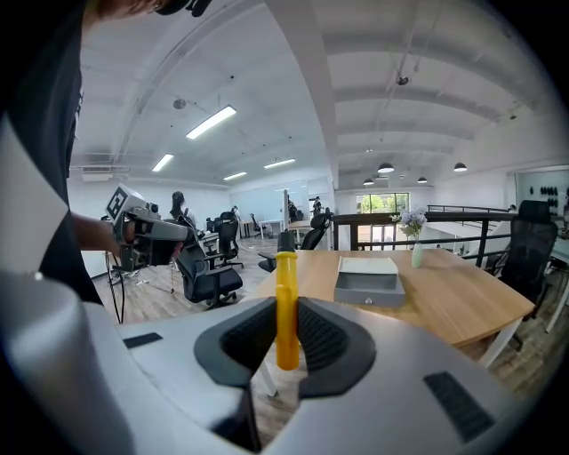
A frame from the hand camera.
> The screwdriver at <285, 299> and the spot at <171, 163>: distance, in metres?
The real-world distance between the screwdriver at <285, 299> and the spot at <171, 163> is approximately 6.173 m.
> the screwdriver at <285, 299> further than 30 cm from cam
nope
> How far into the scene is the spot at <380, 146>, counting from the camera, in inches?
The z-distance from the camera to the spot at <380, 146> is 151.2 in.
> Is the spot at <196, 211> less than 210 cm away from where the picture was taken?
nope
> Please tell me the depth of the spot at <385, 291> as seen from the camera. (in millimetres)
The camera sees the spot at <385, 291> at a depth of 432 mm.
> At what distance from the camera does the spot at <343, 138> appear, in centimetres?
The estimated depth of the spot at <343, 138> from the camera is 375.4 cm.
